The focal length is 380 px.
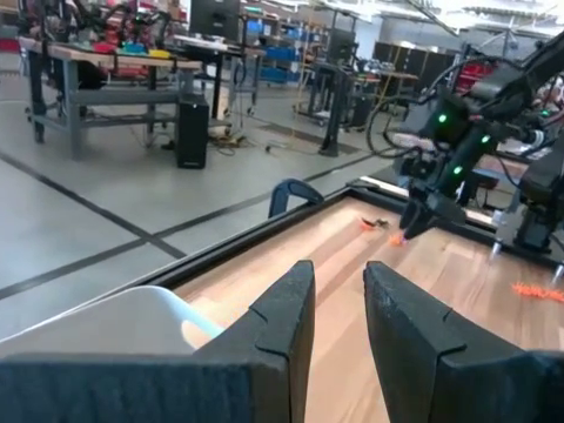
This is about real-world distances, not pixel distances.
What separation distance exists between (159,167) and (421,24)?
3718 millimetres

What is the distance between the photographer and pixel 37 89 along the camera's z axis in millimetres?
3507

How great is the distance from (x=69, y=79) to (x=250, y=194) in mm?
1709

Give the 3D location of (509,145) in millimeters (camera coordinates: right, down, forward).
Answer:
(1054, -308, 1688)

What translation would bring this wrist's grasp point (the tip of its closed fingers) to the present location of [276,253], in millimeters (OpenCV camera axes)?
(-24, 41, 452)

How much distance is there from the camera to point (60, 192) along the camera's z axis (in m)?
2.750

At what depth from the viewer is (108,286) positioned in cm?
186.4

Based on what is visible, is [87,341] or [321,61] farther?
[321,61]

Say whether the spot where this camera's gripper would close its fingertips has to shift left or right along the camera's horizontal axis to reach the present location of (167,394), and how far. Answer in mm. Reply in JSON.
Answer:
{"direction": "left", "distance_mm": 28}

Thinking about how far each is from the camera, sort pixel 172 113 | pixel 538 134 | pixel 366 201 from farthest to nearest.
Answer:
1. pixel 172 113
2. pixel 538 134
3. pixel 366 201

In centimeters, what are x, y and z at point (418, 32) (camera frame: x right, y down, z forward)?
(176.4, -230.8, 477.8)

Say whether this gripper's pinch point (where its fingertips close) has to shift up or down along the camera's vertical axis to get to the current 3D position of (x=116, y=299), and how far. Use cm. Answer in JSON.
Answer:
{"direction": "down", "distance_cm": 4.6}

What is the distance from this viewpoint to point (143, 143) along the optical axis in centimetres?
405.7

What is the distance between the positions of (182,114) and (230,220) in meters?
1.330

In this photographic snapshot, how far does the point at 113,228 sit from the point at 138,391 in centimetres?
255.5

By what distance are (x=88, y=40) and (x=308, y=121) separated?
10.576ft

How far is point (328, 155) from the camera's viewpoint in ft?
15.734

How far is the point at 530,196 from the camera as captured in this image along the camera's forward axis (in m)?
0.640

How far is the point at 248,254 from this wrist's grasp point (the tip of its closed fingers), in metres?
0.444

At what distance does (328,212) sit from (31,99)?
3.783 meters

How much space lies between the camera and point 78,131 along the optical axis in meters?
3.370

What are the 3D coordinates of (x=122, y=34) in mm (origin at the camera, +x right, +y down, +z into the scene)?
(-1415, -1580, 3489)

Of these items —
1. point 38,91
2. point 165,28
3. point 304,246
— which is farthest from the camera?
point 165,28

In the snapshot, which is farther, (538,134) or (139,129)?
(139,129)

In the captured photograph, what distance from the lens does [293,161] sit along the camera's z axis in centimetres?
430.5

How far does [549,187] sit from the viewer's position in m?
0.600

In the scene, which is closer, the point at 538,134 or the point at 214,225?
the point at 538,134
